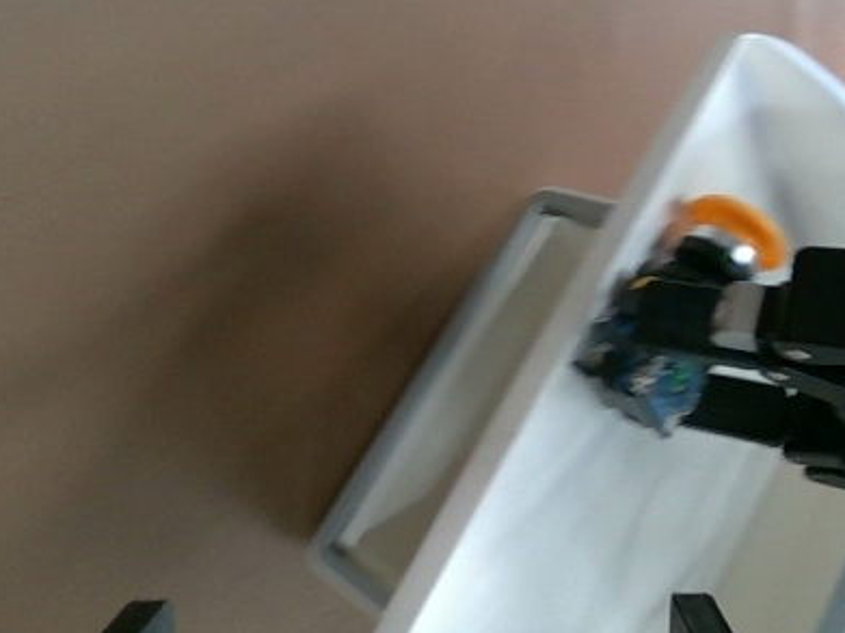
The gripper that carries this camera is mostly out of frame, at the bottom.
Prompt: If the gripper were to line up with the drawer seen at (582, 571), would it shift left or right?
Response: right

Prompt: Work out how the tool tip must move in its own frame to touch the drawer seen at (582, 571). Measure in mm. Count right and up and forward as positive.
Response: (51, -62, 166)

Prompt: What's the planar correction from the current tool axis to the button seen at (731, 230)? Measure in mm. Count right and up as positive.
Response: (96, 75)

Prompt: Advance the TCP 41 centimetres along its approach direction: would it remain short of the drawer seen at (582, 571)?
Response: No.

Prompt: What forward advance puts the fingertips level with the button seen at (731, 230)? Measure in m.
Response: 0.129

